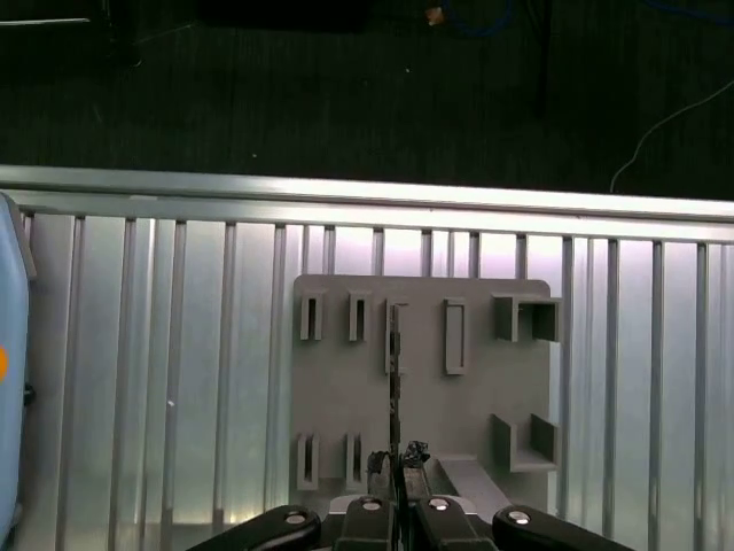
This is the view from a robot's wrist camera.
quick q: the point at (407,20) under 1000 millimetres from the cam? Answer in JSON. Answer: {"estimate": false}
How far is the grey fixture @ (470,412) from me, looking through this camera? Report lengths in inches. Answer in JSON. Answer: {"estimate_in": 14.2}
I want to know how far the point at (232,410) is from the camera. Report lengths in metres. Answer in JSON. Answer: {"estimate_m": 0.358}
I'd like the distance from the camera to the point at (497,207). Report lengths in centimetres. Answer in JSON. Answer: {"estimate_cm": 37.4}
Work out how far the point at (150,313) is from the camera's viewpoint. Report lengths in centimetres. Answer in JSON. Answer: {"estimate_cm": 35.6}
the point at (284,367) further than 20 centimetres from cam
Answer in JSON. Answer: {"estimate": true}
